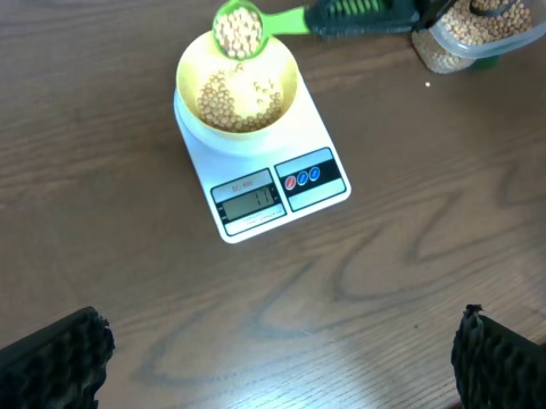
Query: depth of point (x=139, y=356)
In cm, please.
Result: 36.4 centimetres.
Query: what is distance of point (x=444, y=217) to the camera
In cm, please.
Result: 42.2 centimetres.
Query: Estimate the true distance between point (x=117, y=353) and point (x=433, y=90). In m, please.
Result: 0.474 metres.
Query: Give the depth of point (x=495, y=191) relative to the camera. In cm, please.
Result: 43.6 centimetres.
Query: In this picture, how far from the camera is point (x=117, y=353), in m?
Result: 0.364 metres.
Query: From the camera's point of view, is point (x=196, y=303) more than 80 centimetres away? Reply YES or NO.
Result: NO.
